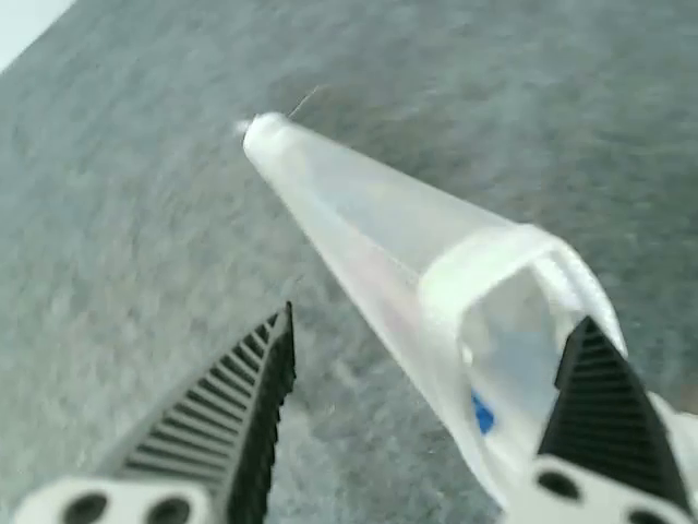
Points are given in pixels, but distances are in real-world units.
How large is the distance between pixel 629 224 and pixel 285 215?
206mm

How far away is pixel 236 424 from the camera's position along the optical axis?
3.43 inches

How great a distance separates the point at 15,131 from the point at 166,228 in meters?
0.143

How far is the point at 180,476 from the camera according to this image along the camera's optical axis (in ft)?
0.249

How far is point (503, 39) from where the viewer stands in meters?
0.310

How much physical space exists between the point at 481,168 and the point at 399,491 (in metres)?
0.199

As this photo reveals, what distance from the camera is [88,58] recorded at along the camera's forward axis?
35.5 centimetres

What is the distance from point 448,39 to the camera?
0.315 meters

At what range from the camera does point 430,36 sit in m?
0.318

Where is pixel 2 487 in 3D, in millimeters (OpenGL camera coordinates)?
(-230, -148, -326)

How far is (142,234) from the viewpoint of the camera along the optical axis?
13.04 inches

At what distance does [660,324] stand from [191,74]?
0.333 metres

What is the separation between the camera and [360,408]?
11.68 inches

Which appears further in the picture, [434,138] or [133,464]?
[434,138]

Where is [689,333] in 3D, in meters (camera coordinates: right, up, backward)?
(0.190, -0.038, -0.274)

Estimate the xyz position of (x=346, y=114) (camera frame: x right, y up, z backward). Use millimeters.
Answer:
(-1, 98, -319)

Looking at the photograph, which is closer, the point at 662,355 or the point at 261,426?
the point at 261,426

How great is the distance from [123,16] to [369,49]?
7.14 inches

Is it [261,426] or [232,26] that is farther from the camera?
[232,26]

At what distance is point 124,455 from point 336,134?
26.6 cm

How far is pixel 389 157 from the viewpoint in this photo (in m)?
0.311
